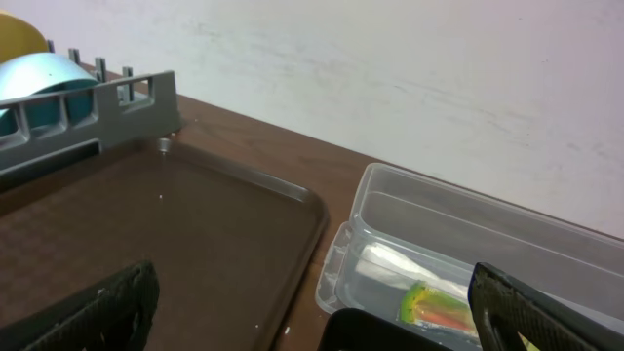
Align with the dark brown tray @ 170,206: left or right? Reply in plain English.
With the gripper as reference, the dark brown tray @ 170,206 sits to the left.
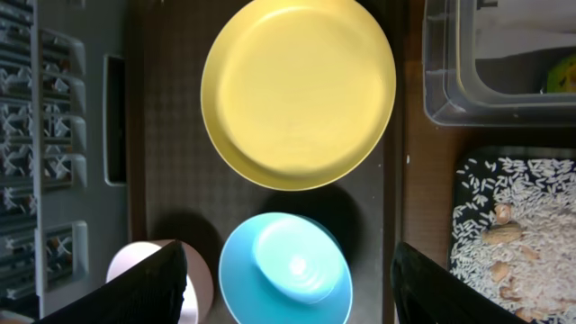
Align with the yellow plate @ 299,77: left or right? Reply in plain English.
With the gripper as reference, the yellow plate @ 299,77 sits to the right.
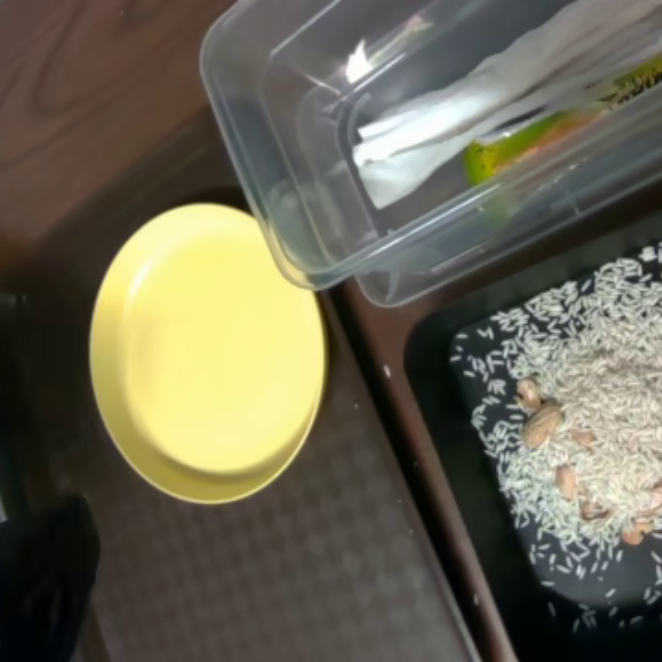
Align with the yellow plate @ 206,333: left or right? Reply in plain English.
With the gripper as reference, the yellow plate @ 206,333 sits to the left.
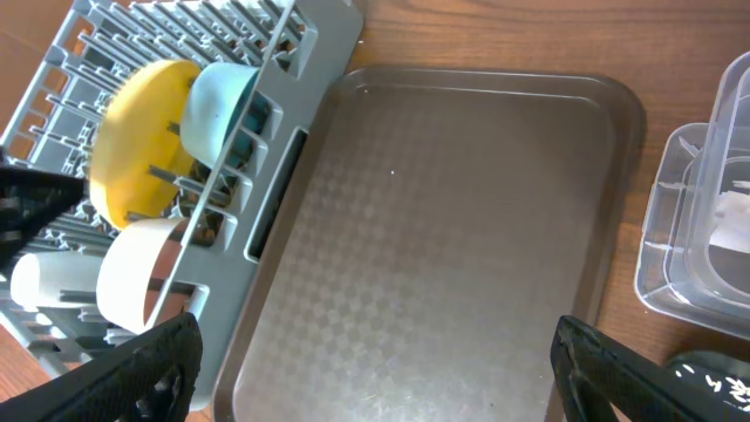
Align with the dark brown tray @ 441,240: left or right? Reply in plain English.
With the gripper as reference, the dark brown tray @ 441,240 sits to the right.
